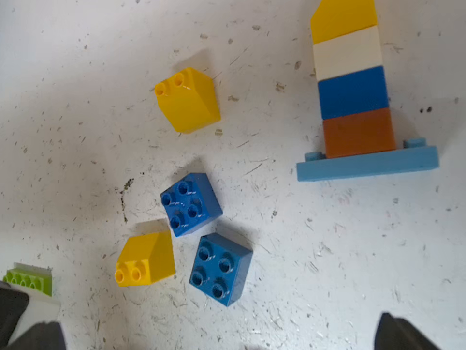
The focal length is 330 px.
Q1. A horizontal line sweeps down the photo from the top edge. Which of the yellow sloped brick at (x=187, y=99) or the blue brick at (x=192, y=204) does it touch first?
A1. the yellow sloped brick

Q2. Sorting by position in the frame with the highest in the image listed first, which of the yellow sloped brick at (x=187, y=99) or the blue brick at (x=192, y=204) comes first?
A2. the yellow sloped brick

